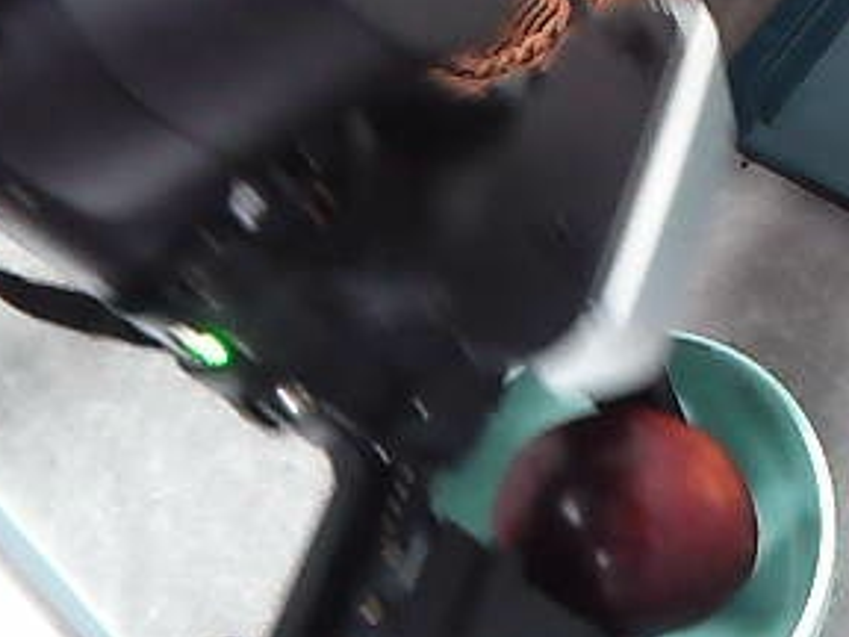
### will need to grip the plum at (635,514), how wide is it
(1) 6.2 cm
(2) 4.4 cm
(1)

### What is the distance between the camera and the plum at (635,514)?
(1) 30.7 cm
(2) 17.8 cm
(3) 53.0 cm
(1)

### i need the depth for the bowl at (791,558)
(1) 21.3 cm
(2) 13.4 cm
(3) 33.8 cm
(3)

